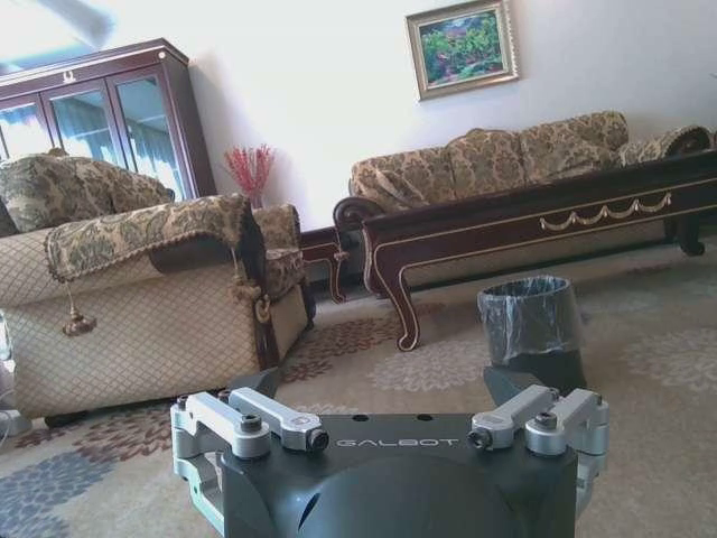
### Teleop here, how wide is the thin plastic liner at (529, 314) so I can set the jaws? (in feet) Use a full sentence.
The thin plastic liner at (529, 314) measures 0.7 feet across.

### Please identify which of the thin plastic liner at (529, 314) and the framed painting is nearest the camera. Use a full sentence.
Between the thin plastic liner at (529, 314) and the framed painting, the one that comes first in depth is the thin plastic liner.

